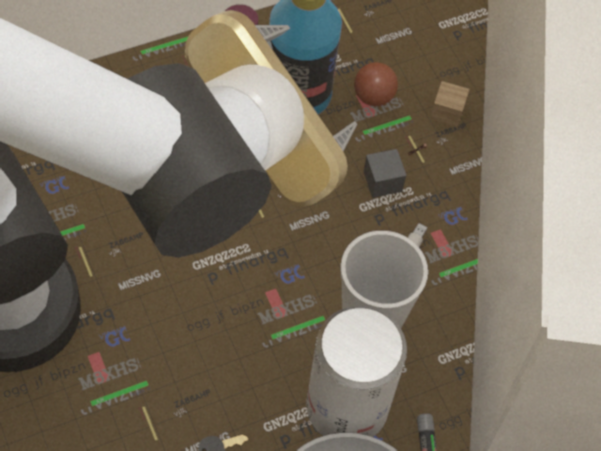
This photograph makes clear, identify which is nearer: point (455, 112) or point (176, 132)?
point (176, 132)

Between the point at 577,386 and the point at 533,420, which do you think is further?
the point at 533,420

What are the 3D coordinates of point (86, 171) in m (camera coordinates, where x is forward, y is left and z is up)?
(0.783, 0.127, 0.032)

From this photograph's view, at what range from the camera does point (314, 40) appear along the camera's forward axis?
43.44 inches

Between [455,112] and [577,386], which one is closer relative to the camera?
[577,386]

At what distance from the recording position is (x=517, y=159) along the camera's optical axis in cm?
98.4

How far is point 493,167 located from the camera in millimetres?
1107

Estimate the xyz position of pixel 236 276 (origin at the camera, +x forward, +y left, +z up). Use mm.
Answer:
(1112, 54, -43)

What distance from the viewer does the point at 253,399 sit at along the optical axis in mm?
1058

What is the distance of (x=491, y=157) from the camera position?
112.6 centimetres

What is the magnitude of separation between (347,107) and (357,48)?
0.069 meters

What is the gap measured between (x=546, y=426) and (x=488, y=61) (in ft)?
1.355

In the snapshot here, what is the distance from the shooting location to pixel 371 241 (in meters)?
1.030

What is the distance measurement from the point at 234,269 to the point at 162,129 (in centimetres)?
34.1

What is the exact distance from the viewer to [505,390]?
917 mm

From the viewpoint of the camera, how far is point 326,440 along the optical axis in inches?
39.56

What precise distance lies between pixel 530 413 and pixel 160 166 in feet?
1.048

